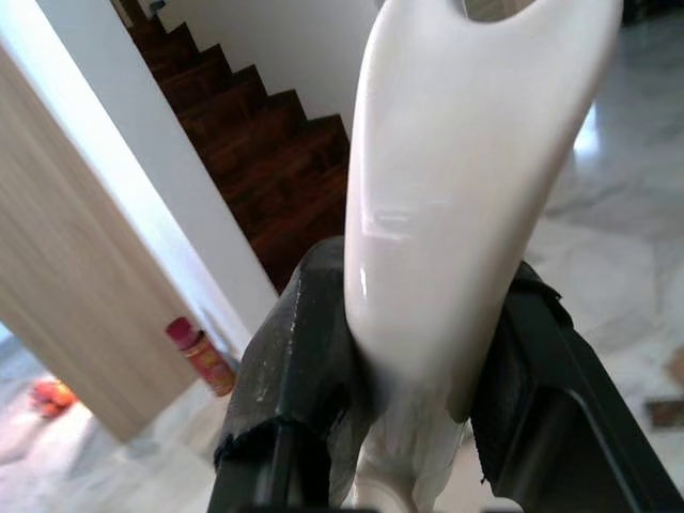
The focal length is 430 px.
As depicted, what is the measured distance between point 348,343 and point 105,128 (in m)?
1.183

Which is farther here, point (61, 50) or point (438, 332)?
point (61, 50)

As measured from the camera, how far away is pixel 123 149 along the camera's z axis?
1.044 meters

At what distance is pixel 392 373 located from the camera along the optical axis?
2.46 inches

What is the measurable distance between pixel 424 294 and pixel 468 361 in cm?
1.4

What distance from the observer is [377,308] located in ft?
0.196

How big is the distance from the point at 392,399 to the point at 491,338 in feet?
0.056

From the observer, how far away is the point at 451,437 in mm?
77

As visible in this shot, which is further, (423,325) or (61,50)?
(61,50)

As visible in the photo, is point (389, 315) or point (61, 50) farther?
point (61, 50)

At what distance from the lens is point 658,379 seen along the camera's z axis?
36.97 inches

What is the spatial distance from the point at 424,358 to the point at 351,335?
0.036ft

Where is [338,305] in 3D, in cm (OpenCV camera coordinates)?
(-0.1, 0.8, 6.5)

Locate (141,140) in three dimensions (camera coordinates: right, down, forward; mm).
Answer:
(-482, -263, 1034)

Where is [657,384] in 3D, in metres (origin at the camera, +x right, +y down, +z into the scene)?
(0.677, 0.288, 0.931)

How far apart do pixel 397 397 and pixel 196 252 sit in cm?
115.0

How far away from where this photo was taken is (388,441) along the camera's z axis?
0.072m

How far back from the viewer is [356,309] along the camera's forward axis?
62 mm

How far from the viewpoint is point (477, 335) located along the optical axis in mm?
60

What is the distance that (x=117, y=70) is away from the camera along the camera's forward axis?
3.276 ft
